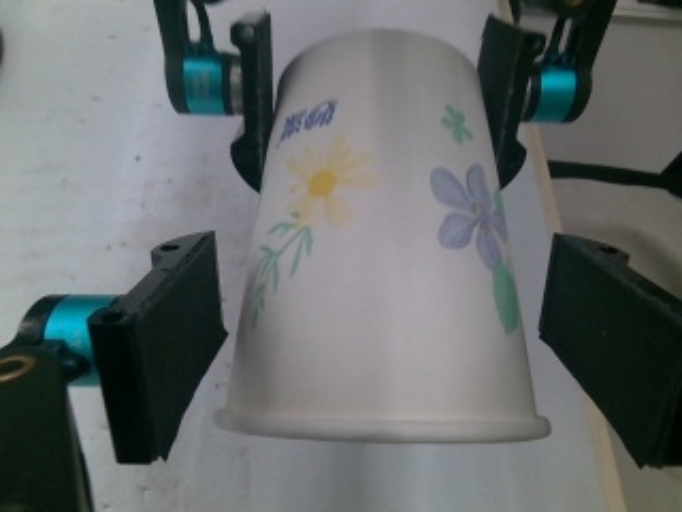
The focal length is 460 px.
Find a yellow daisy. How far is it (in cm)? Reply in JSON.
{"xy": [329, 173], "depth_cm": 7.7}
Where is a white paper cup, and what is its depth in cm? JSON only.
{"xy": [380, 353], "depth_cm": 6.5}
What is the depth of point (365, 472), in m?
0.182
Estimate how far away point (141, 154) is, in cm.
22.9
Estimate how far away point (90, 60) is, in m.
0.249
